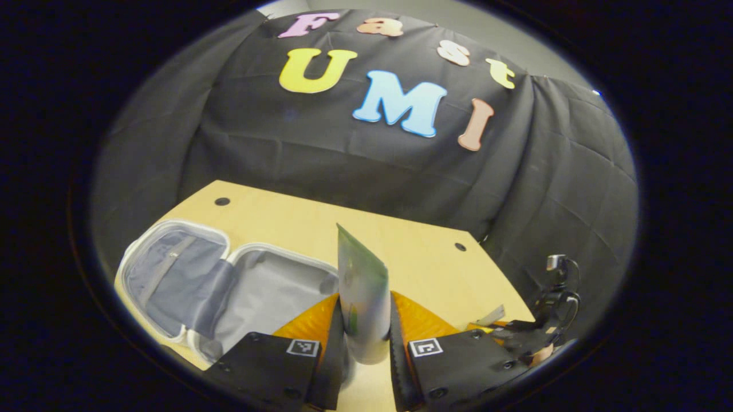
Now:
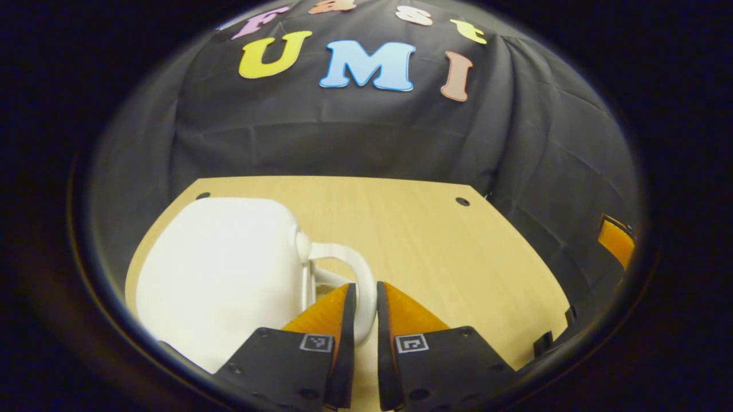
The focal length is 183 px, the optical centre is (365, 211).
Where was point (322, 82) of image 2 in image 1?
[355, 113]
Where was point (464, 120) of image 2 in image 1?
[473, 169]
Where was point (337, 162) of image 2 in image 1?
[353, 193]
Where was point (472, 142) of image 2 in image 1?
[476, 191]
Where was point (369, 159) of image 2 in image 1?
[382, 195]
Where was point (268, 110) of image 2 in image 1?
[299, 130]
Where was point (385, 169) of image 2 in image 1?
[394, 205]
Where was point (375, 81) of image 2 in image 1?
[404, 123]
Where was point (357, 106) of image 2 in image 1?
[382, 144]
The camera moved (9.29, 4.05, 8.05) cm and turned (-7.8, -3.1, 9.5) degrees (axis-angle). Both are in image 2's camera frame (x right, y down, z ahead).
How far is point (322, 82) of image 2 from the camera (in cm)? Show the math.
Same point in image 1: (355, 113)
Lens distortion: too large to triangulate
Depth ≈ 59.1 cm
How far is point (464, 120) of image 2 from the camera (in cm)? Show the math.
Same point in image 1: (473, 169)
Lens distortion: too large to triangulate
Depth ≈ 66.3 cm
